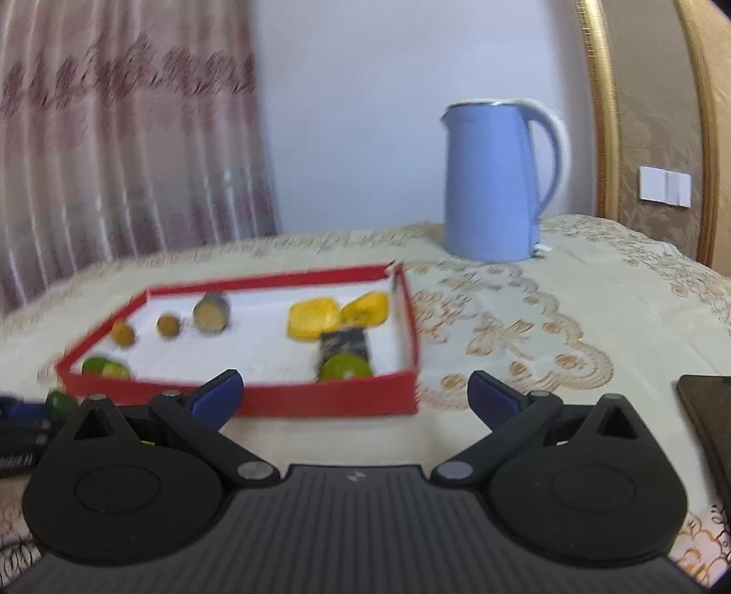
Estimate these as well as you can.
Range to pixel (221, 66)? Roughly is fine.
roughly 109 centimetres
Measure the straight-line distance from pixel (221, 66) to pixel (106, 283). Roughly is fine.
roughly 104 centimetres
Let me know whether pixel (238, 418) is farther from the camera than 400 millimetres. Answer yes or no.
no
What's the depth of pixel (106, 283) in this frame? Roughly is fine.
roughly 55 centimetres
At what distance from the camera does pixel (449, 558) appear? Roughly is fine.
roughly 4 centimetres
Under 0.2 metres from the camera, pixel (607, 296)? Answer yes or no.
no
